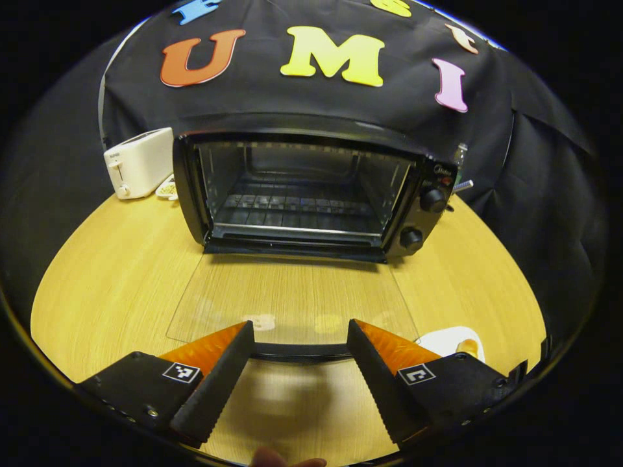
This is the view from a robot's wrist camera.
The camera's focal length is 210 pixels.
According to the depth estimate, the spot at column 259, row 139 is 17 centimetres from the camera.
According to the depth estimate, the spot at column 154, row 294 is 20 centimetres from the camera.
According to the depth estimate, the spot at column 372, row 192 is 31 centimetres from the camera.
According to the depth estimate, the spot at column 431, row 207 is 21 centimetres from the camera.
